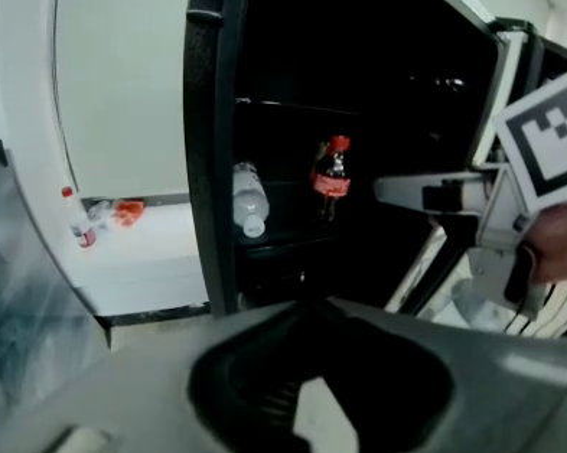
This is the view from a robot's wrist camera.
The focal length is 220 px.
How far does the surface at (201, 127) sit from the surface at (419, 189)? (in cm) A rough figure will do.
~17 cm
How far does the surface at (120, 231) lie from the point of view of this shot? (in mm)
~637 mm
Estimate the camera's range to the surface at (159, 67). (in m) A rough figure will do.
~0.44 m
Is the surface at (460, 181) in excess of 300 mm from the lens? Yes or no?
no
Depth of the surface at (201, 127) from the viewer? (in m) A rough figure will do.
~0.14 m
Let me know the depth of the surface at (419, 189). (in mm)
~149 mm
